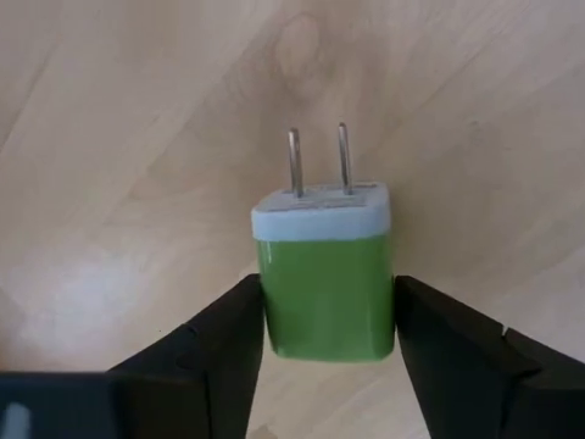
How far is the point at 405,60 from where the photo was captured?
0.340ft

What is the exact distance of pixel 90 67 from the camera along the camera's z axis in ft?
0.41

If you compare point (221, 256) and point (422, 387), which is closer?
point (422, 387)

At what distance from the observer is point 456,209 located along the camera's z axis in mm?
110

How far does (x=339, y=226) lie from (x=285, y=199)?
0.02 metres

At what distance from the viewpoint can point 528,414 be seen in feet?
0.17

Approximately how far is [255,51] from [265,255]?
58 mm

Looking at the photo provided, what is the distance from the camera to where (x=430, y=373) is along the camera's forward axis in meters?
0.08

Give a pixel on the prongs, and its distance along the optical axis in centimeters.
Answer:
(346,160), 10.9 centimeters

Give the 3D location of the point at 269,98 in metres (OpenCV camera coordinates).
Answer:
(-0.007, -0.035, 0.114)

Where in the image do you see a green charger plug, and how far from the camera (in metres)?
(326, 261), 0.092 metres

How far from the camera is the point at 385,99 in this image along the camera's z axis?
10.7 centimetres

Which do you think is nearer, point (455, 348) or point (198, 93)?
point (455, 348)

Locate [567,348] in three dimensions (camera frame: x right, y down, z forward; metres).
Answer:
(0.079, 0.037, 0.114)

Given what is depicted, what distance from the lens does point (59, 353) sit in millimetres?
158

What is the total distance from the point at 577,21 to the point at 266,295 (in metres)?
0.10

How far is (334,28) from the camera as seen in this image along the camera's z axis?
0.10m

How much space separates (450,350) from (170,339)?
5.1 cm

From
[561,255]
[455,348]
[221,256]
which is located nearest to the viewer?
[455,348]
